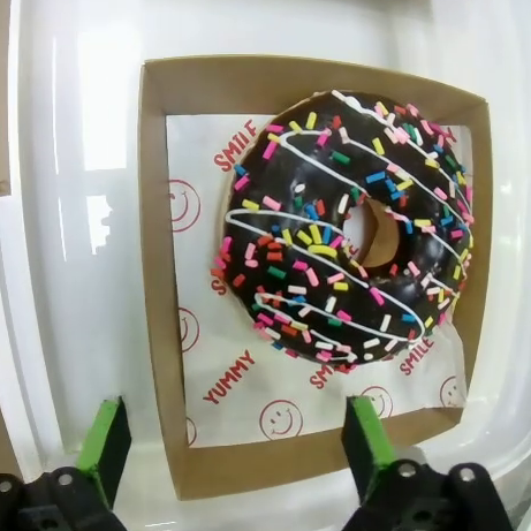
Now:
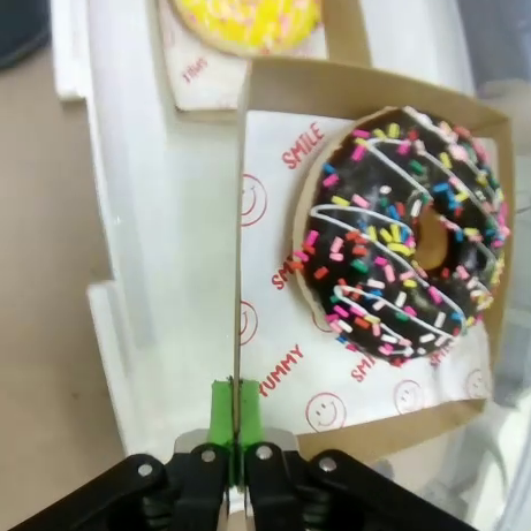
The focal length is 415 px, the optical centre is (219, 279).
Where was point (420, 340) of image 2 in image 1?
moved
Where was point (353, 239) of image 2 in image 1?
moved
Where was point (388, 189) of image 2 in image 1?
moved
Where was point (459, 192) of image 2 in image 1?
moved
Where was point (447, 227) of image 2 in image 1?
moved
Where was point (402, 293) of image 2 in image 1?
moved
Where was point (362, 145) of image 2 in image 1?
moved
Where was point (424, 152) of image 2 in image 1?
moved
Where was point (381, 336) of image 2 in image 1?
moved
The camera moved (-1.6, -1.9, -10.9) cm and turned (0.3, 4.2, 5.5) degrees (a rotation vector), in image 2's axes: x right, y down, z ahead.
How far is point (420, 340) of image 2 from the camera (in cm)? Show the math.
In image 1: it moved, so can't triangulate
Estimated depth ~ 12.4 cm
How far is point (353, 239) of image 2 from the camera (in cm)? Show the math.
In image 1: it moved, so can't triangulate
Estimated depth ~ 11.6 cm
